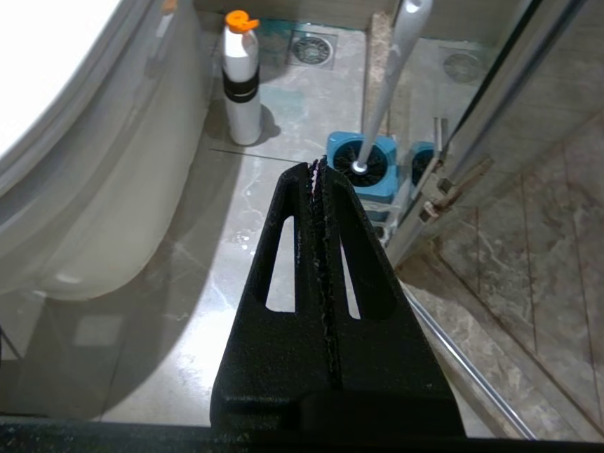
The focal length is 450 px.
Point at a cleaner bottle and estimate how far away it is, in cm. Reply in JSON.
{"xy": [241, 43], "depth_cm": 63.4}
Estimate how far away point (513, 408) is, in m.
0.587
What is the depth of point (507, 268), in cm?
70.9
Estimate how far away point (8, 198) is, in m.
0.345
